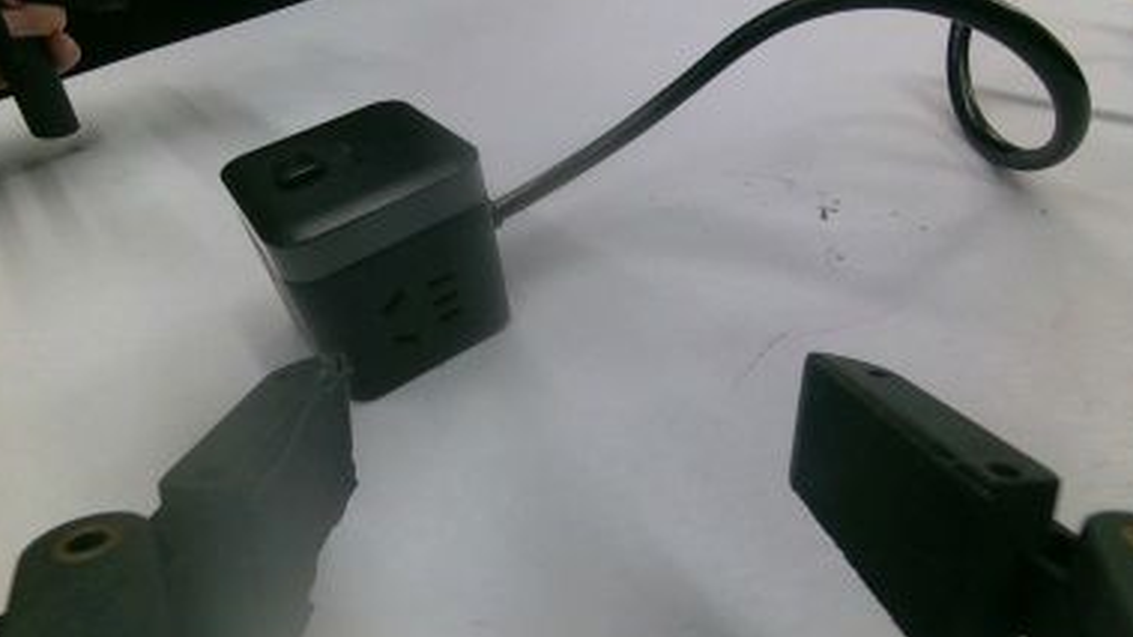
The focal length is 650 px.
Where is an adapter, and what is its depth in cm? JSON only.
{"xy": [360, 195], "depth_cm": 15.8}
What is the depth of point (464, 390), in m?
0.188
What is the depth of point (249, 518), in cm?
6.5
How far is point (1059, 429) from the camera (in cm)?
15.0
